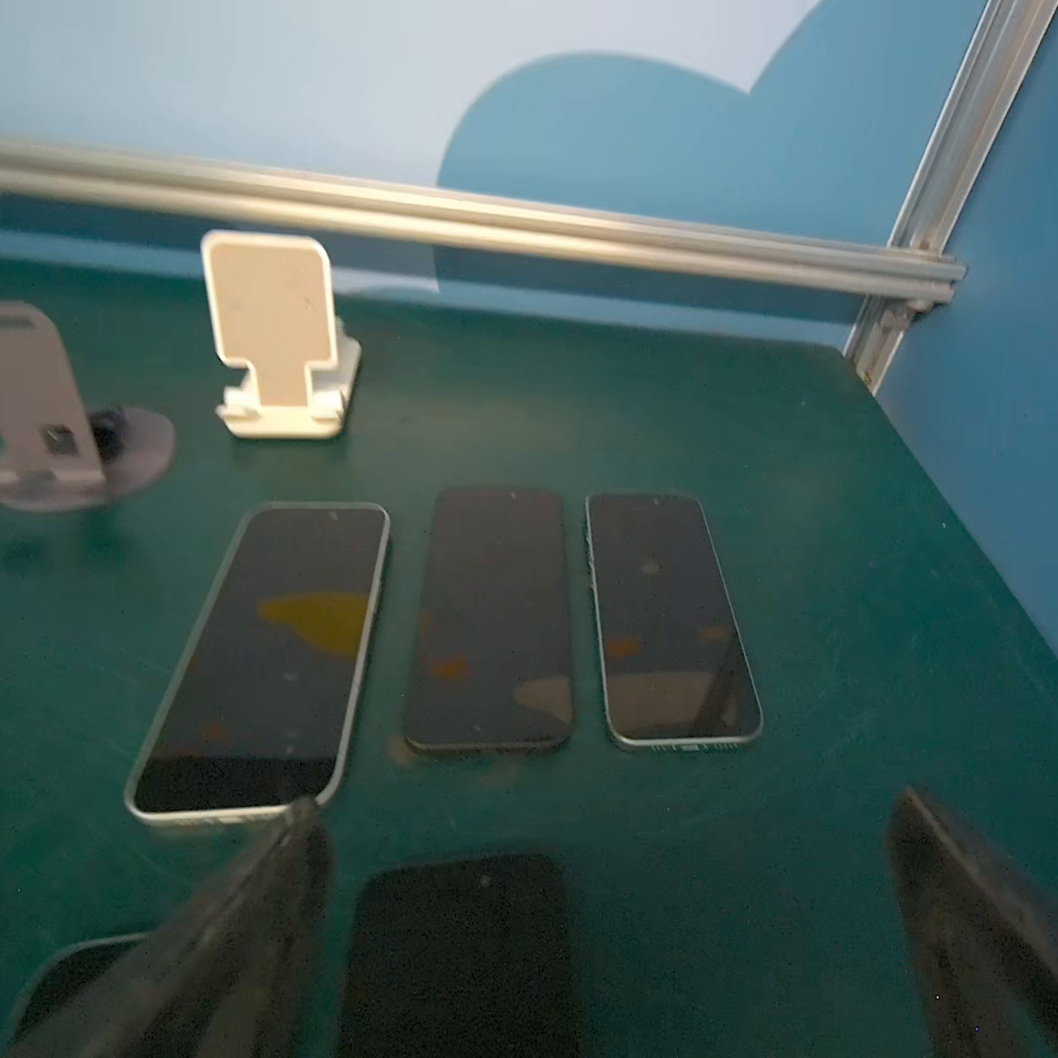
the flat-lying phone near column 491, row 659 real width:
3 in.
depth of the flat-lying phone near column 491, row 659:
11 in.
